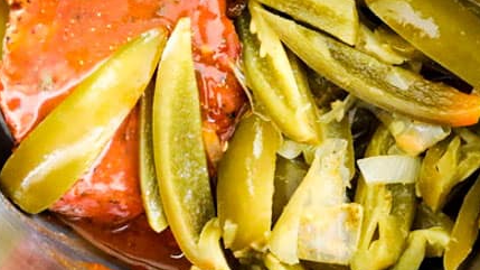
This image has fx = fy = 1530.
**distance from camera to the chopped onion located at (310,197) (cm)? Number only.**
47.5

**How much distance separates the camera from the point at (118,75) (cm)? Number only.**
47.7

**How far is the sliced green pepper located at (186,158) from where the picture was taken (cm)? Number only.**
47.7

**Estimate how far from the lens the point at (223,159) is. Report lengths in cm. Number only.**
48.1

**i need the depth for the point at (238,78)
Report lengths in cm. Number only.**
48.7

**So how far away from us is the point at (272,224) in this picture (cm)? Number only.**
47.8

